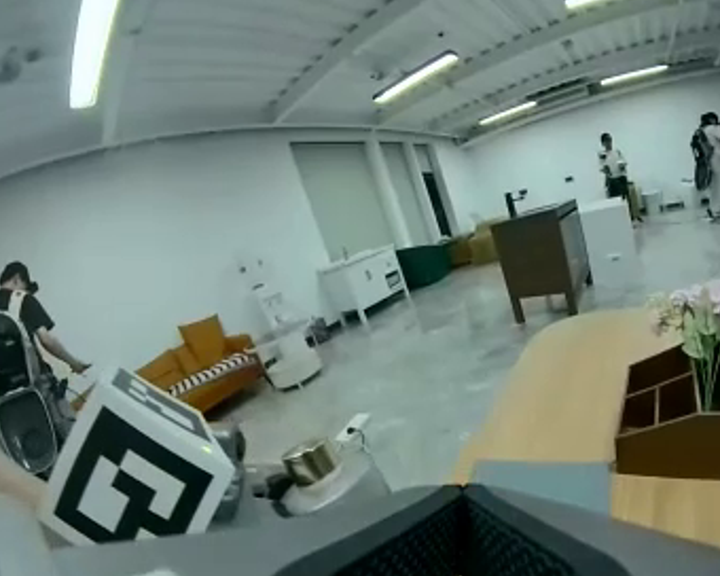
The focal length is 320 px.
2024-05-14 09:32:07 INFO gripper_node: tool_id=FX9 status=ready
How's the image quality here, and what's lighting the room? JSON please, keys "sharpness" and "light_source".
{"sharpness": "somewhat soft, with wide-angle distortion", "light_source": "ceiling strip lights"}
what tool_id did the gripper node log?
It logged FX9
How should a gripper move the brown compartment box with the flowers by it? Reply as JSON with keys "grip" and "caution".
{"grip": "hold the rigid box walls, not the flowers", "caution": "lift slowly and keep it level so the stems don't get knocked"}
The container near 314,469 closer than the spot at pixel 195,284? Answer yes or no.
yes
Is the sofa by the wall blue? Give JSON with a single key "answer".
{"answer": "no"}
